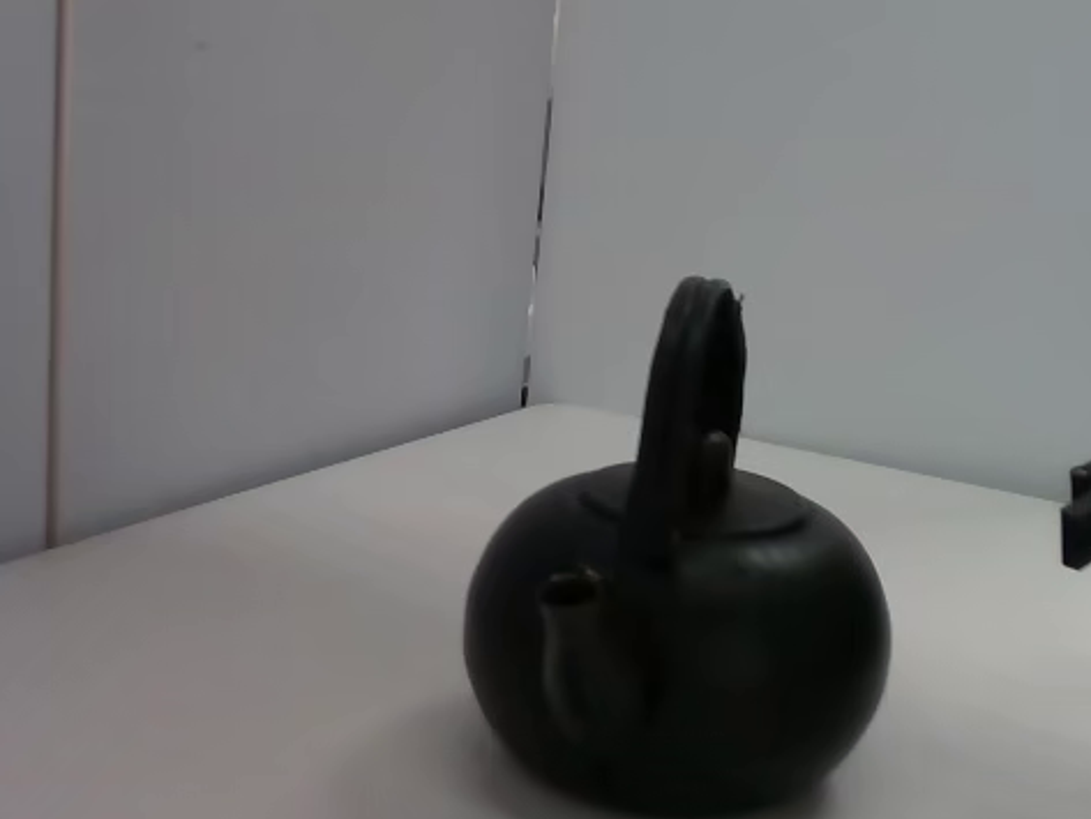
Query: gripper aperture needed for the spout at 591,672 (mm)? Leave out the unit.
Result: 24
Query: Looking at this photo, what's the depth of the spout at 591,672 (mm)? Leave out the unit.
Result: 354
